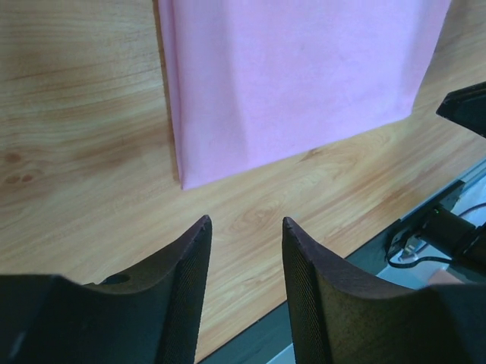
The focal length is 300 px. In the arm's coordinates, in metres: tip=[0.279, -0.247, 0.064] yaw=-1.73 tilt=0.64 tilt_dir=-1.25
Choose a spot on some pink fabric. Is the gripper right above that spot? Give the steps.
Pink fabric: at (276, 80)
Spot straight below the gripper: (201, 180)
Error right in the image ≈ 0.053 m
Error up in the image ≈ 0.054 m
Image right, in the arm's axes = (cos(yaw), sin(yaw)) = (cos(-1.73), sin(-1.73)) = (-0.159, -0.987)
Image up, in the arm's axes = (-sin(yaw), cos(yaw)) = (0.987, -0.159)
Move = error right × image right + error up × image up = 0.053 × (-0.159, -0.987) + 0.054 × (0.987, -0.159) = (0.045, -0.061) m
Target = tip + move = (0.279, -0.247) + (0.045, -0.061) = (0.324, -0.308) m
Length of the move = √(0.045² + (-0.061)²) = 0.076 m
Lined up (within 0.02 m)? 0.076 ≥ 0.02, so no
